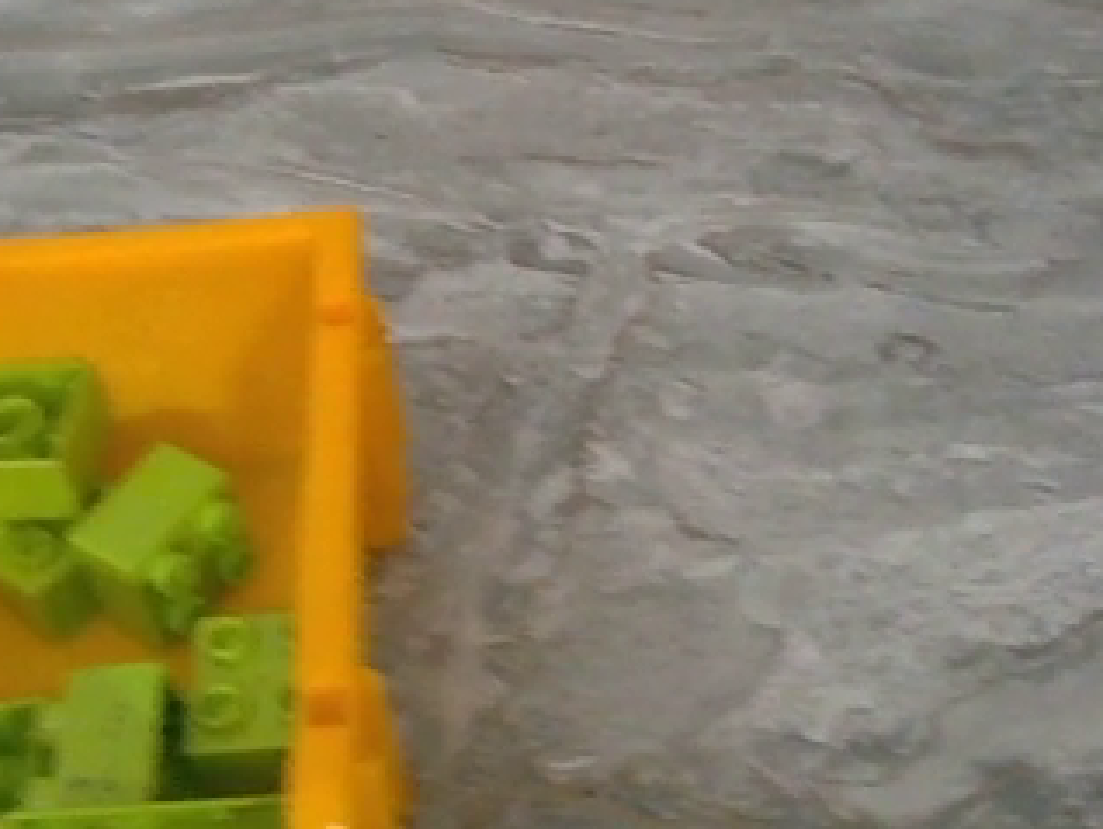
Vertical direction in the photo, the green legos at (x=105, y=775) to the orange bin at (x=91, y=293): up.
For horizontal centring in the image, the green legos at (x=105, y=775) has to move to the right.
